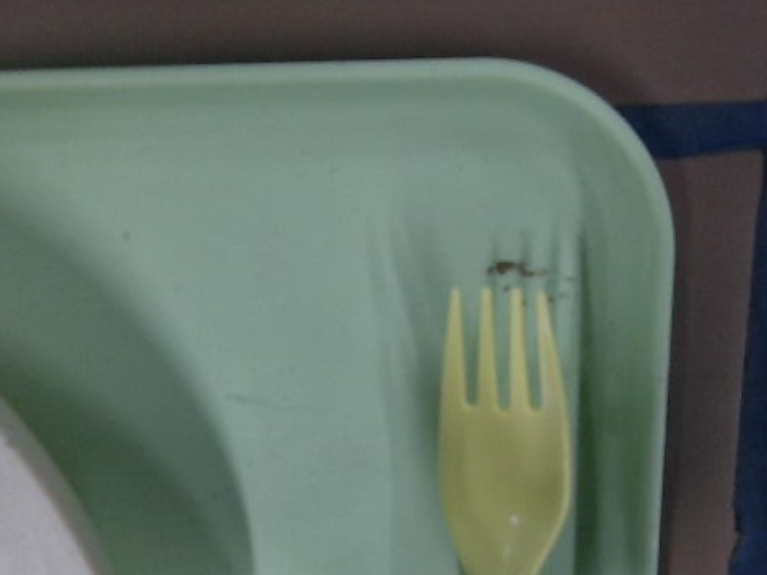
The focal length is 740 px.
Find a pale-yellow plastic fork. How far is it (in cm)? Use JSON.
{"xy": [505, 452], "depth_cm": 14.6}
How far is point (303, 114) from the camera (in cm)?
13.9
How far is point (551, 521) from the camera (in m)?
0.145
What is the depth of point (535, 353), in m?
0.147
